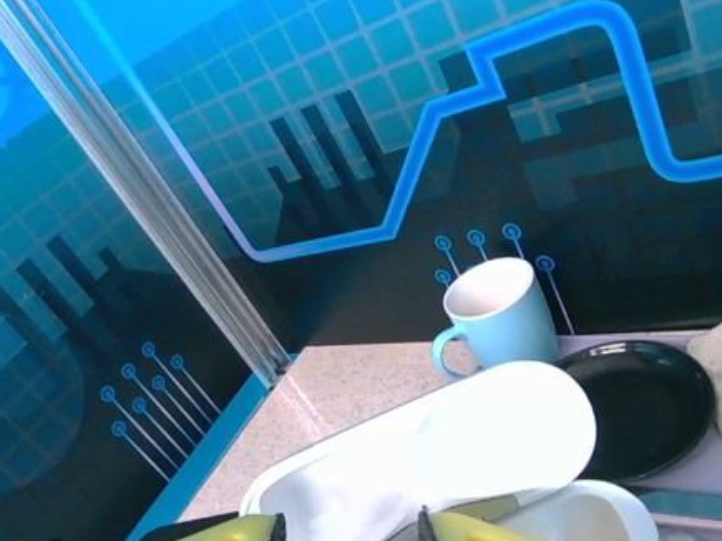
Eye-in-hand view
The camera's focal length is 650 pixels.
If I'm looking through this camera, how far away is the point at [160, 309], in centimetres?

approx. 80.3 centimetres

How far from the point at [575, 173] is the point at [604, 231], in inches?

approx. 2.3 inches

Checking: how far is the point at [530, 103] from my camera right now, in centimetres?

approx. 51.7 centimetres

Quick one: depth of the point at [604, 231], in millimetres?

approx. 555 millimetres

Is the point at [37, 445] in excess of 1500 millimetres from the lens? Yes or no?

no

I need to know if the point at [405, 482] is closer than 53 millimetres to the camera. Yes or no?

no

